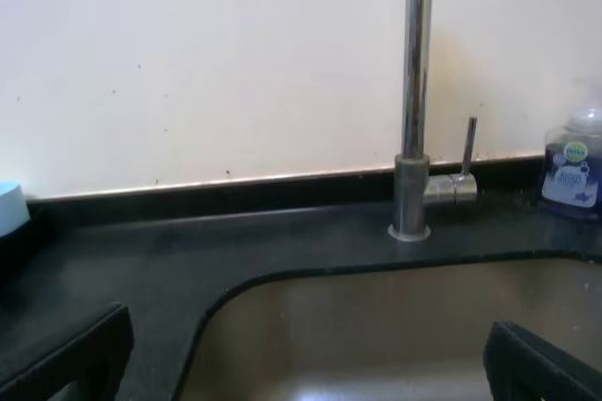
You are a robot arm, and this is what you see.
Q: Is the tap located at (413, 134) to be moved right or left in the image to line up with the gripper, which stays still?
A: left
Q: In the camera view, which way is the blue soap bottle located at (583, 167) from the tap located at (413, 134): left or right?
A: right
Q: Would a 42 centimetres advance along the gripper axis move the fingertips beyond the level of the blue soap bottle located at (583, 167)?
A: yes
